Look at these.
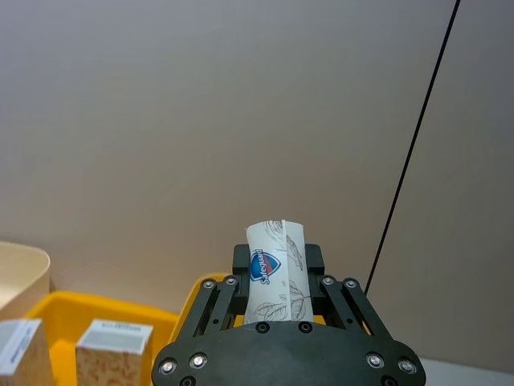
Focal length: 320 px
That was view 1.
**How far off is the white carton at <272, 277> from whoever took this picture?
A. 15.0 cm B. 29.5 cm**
A

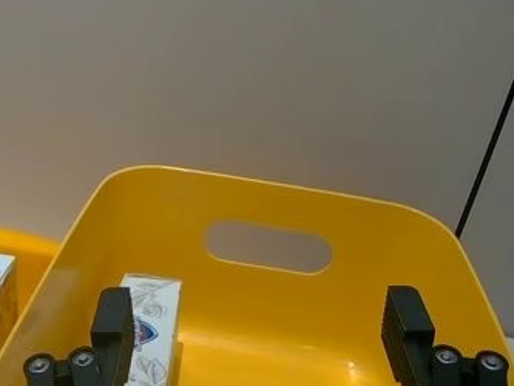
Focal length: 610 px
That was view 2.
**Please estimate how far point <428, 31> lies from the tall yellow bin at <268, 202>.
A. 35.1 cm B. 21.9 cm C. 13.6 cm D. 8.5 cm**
C

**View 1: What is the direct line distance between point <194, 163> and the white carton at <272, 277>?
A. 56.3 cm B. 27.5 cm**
B

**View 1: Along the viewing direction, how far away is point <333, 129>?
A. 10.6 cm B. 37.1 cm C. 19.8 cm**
B

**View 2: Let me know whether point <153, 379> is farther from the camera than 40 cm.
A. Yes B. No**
B

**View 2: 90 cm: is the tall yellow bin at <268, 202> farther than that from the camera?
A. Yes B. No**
B

